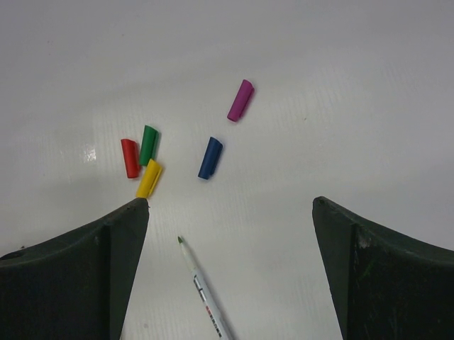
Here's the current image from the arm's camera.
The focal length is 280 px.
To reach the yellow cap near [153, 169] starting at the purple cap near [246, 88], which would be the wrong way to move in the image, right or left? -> right
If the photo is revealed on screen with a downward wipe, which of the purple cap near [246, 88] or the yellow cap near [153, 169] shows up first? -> the purple cap
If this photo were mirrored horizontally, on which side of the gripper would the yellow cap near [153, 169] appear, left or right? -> right
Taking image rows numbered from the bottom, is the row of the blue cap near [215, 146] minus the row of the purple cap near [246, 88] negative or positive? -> negative
